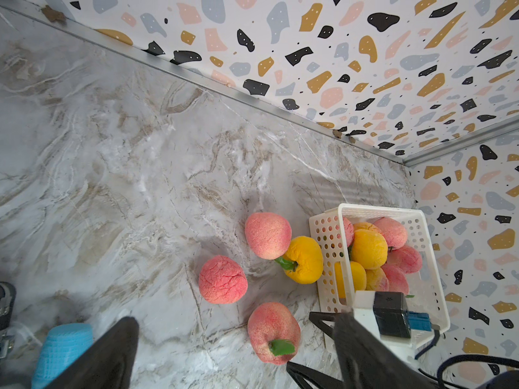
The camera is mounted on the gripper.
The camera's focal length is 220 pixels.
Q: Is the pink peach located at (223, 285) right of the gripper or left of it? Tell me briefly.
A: Left, I think.
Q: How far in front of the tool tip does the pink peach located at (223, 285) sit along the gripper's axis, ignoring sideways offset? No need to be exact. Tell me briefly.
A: Still 138 mm.
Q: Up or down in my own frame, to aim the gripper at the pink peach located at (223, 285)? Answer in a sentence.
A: The gripper should go down.
